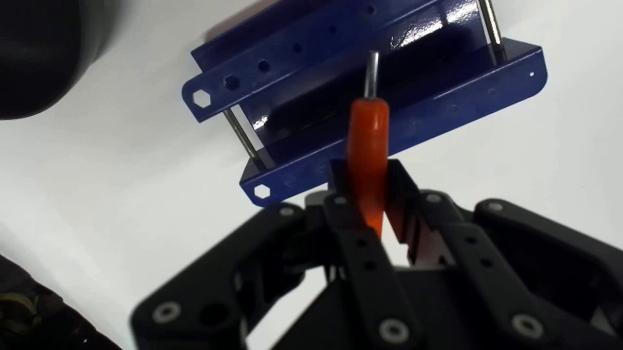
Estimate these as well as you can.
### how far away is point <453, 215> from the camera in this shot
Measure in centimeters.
It's roughly 12.0 centimeters from the lens.

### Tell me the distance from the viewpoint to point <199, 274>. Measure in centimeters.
9.3 centimeters from the camera.

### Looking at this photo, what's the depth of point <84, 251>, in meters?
Maybe 0.406 meters.

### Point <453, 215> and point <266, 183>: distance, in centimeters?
Close to 17.5 centimeters.

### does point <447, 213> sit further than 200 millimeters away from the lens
no

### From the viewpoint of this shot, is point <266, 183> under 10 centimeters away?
no

